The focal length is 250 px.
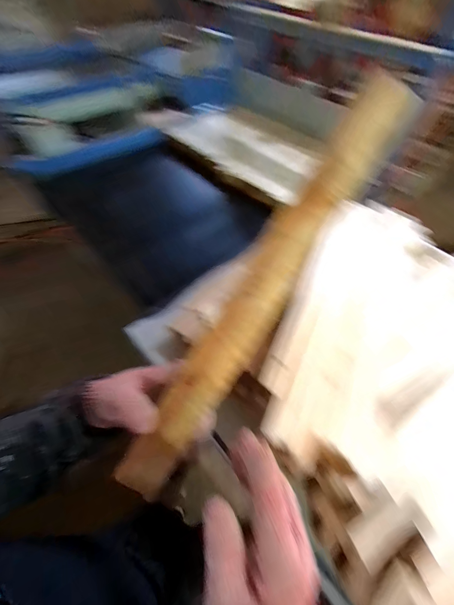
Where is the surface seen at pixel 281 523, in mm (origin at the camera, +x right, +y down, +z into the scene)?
(40, 164, 183)

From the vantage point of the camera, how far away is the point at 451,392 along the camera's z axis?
0.361m

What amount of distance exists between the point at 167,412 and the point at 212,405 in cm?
5.0

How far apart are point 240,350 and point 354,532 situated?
0.784 ft

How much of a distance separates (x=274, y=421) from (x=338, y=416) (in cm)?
7.8

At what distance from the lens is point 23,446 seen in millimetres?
319

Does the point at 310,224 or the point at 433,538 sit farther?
the point at 433,538

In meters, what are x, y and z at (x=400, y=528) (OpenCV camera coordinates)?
(0.193, 0.250, 0.274)

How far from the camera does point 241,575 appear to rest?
0.568 feet

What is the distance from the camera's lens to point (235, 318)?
0.834 feet

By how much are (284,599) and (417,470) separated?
0.242 m

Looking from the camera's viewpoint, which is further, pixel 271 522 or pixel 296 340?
pixel 296 340

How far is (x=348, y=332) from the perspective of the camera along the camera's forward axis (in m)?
0.375

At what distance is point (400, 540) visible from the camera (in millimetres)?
269

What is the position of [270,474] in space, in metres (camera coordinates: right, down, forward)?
(0.036, 0.143, 0.204)

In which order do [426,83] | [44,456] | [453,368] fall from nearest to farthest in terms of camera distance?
[44,456], [453,368], [426,83]

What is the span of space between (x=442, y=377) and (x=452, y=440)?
85mm

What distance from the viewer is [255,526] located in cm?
18.4

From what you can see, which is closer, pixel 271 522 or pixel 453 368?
pixel 271 522

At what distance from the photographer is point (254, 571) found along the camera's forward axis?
17.2 centimetres

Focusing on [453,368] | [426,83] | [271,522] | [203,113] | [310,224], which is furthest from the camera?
[203,113]

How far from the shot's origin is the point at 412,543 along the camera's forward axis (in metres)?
0.270

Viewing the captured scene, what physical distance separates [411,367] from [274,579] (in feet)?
1.094
